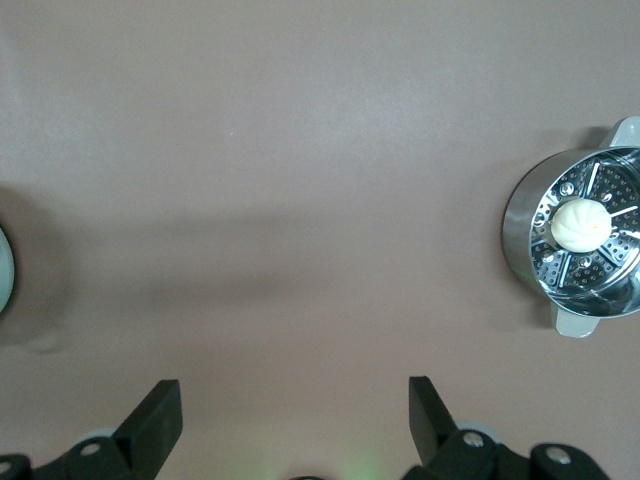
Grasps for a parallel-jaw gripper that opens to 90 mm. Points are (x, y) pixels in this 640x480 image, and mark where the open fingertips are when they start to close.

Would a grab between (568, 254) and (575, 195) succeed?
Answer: Yes

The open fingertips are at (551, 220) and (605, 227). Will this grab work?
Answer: Yes

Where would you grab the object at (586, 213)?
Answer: [[568, 254], [587, 195]]

